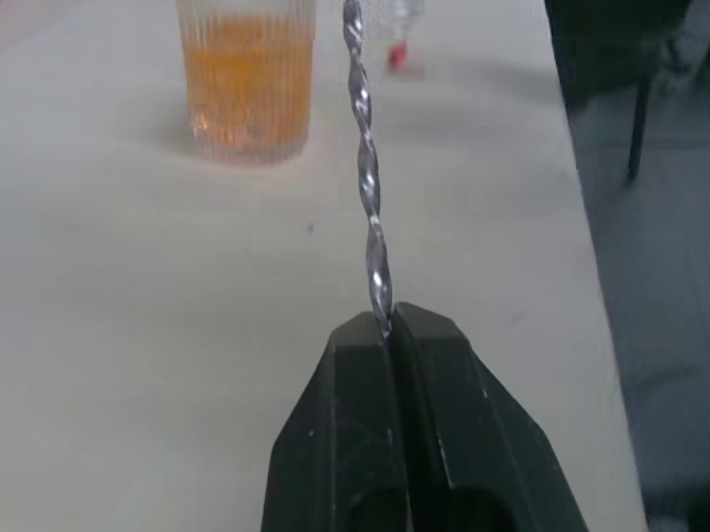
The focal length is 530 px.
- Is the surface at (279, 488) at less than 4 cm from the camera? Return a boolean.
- False
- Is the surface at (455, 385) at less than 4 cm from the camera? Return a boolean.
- False
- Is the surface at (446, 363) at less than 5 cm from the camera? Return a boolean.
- False
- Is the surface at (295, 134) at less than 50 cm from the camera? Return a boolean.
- True
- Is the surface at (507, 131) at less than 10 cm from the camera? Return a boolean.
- False
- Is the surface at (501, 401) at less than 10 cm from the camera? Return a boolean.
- True
